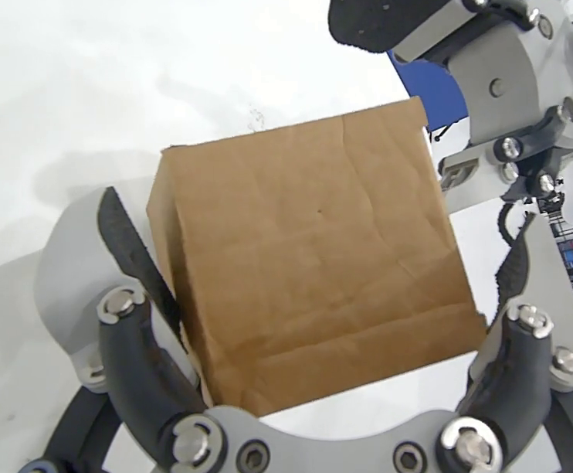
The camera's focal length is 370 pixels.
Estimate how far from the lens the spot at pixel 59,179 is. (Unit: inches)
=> 6.3 inches
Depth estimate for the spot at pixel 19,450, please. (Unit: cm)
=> 13.0 centimetres
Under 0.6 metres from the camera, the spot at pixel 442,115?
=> No
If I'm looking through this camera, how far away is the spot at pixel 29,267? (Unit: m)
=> 0.146 metres
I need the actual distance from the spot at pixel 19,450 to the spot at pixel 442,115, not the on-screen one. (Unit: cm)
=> 124.5 centimetres
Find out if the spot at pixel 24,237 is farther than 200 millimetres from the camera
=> No
